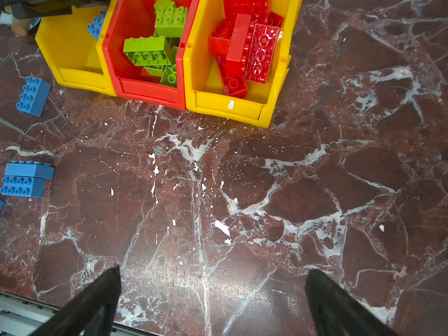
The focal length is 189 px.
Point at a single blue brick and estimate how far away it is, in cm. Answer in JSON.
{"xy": [32, 95], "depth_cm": 34.9}
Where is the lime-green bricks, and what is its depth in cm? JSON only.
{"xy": [149, 52], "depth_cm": 27.7}
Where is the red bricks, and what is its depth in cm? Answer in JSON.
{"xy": [242, 52], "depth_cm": 24.0}
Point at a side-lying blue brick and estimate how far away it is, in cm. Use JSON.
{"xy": [28, 170], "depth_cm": 31.2}
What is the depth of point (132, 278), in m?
0.287
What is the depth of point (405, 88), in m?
0.254
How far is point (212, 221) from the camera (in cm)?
27.7
